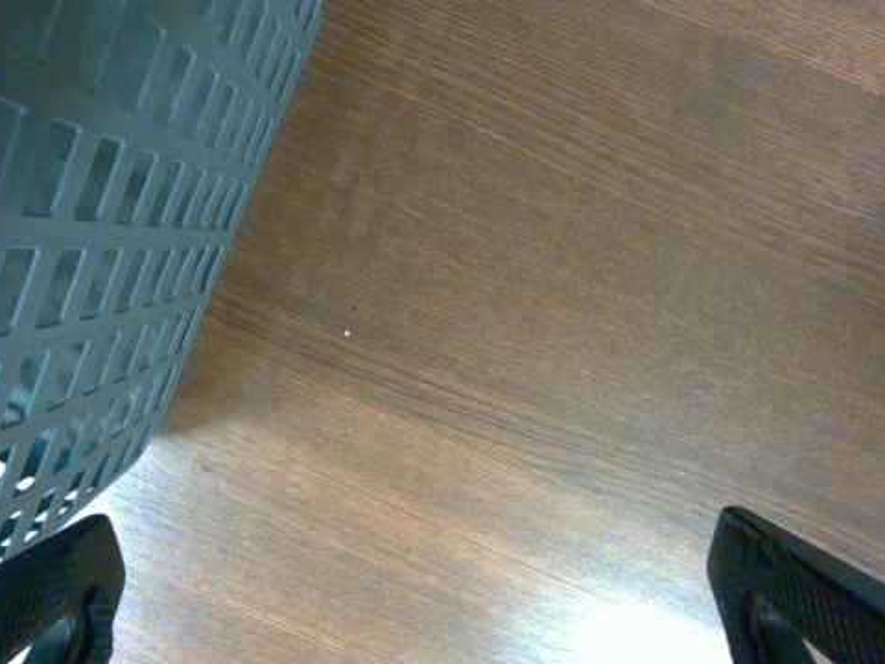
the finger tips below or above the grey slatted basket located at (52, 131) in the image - Below
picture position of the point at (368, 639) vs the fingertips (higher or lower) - Lower
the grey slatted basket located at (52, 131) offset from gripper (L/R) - Left: 9.4 centimeters
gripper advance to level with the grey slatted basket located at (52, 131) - 8.8 centimeters
